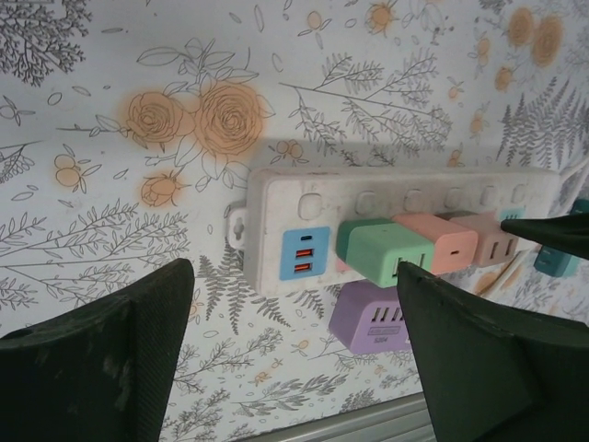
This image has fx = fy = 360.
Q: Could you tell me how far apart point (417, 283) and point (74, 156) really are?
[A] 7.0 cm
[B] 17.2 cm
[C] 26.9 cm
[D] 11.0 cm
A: B
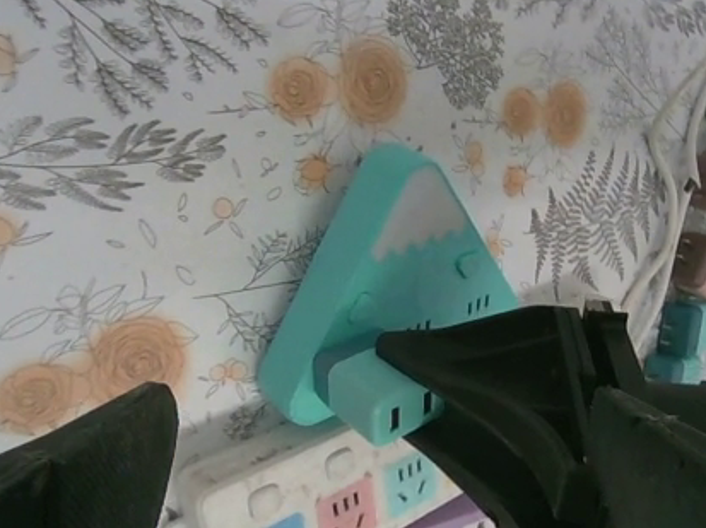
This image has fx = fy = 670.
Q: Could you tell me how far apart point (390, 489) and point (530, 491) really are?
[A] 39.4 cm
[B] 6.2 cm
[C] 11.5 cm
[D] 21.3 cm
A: C
